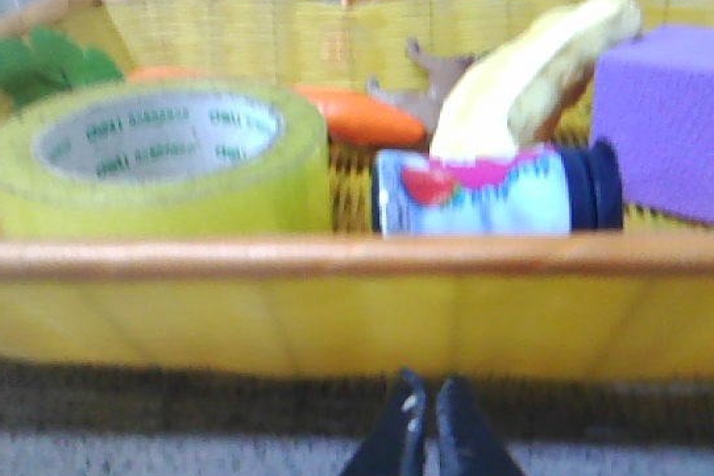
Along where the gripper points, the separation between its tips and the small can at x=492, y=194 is 4 in.
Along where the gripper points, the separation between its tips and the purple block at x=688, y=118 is 6 in.
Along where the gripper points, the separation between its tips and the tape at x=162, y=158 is 7 in.
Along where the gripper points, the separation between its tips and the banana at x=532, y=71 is 8 in.
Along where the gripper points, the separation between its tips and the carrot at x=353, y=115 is 8 in.
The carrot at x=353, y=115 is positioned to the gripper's left.
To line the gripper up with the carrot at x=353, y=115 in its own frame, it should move 1 in left and 1 in up.
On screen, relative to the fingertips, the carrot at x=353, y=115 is higher.
